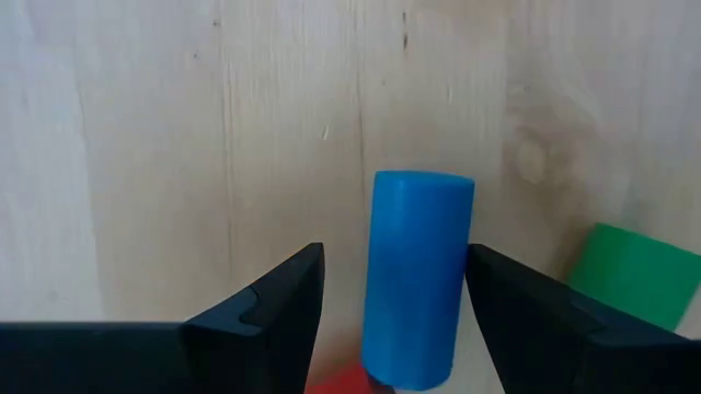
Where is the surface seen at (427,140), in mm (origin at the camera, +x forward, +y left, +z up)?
(120, -25, 20)

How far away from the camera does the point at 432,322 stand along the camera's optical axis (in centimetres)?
9.7

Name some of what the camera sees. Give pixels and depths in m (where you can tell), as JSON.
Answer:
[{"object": "red block", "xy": [342, 382]}, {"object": "blue cylinder block", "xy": [416, 278], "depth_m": 0.095}, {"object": "green block", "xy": [635, 275], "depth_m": 0.101}]

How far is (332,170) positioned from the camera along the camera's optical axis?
4.76 inches

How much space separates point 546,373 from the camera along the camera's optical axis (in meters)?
0.07

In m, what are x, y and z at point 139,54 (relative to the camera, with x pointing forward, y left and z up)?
(0.114, 0.070, 0.048)

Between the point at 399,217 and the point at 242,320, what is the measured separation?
4.9 centimetres

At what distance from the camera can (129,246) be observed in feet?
0.40

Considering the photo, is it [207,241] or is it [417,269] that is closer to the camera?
[417,269]

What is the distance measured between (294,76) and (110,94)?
0.200ft

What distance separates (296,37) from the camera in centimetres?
11.5

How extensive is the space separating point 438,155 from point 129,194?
106 millimetres

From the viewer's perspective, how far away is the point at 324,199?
12.2 centimetres

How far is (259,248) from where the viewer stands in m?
0.12

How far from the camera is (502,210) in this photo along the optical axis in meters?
0.12

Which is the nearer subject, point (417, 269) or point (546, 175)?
point (417, 269)

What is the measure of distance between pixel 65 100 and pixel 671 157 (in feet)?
0.68

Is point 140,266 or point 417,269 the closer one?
point 417,269
